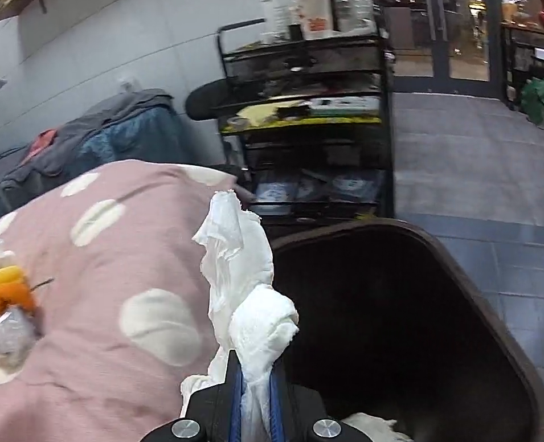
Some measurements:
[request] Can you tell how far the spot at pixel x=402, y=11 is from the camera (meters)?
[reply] 3.261 metres
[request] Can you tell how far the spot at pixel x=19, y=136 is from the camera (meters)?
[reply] 1.825 metres
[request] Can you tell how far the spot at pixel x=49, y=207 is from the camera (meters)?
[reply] 0.462 metres
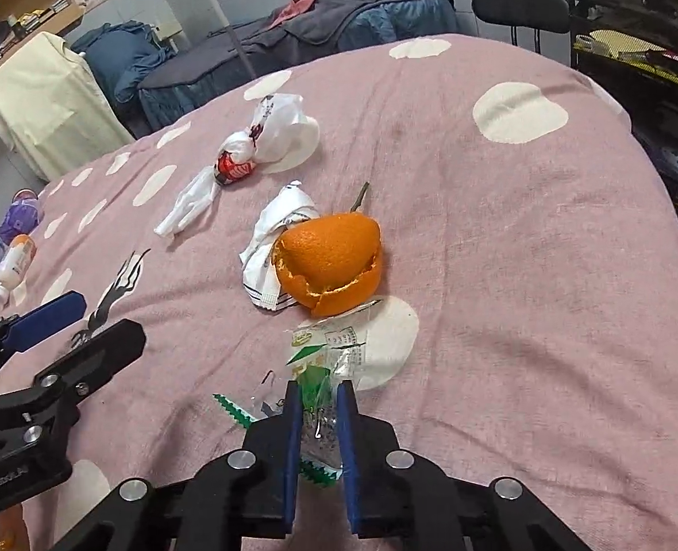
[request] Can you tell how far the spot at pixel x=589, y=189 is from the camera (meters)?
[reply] 0.148 metres
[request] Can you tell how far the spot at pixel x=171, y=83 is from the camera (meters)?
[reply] 1.215 metres
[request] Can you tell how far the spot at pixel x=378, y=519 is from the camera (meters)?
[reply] 0.061 metres
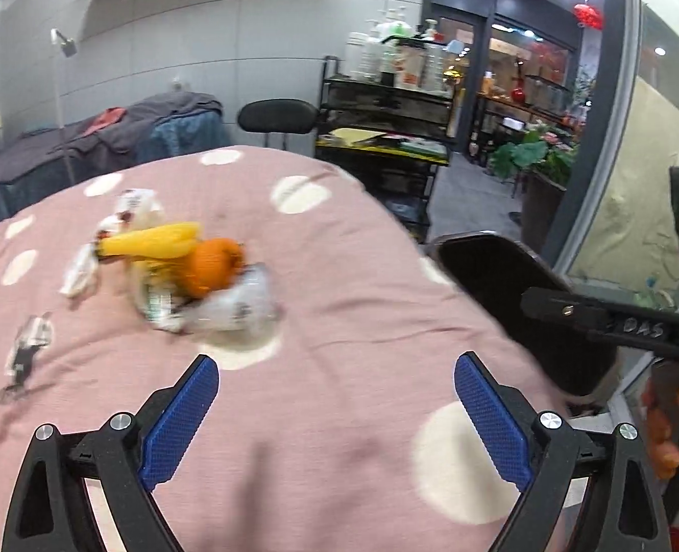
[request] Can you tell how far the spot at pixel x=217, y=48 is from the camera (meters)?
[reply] 0.996 metres
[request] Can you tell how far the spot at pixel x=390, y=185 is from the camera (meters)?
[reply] 0.857 metres
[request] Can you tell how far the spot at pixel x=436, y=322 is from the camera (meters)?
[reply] 0.202 metres
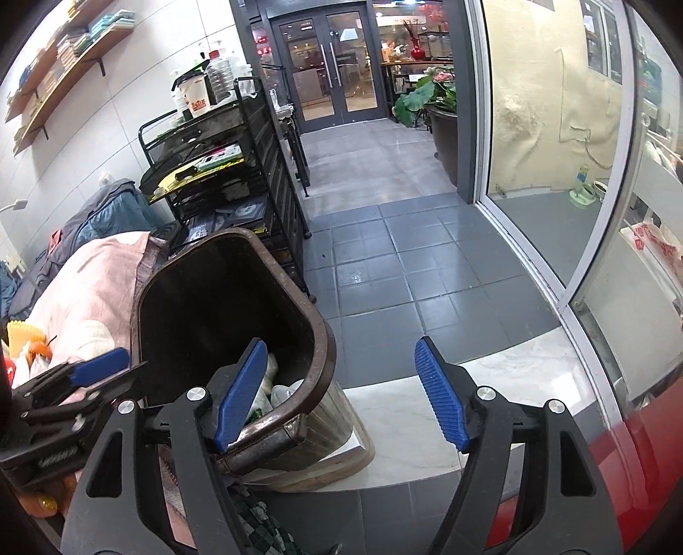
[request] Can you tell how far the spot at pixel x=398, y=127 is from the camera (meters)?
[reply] 3.062 metres
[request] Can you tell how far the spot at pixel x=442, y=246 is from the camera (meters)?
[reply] 1.186 metres
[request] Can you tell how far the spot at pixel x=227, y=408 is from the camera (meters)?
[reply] 0.070 metres
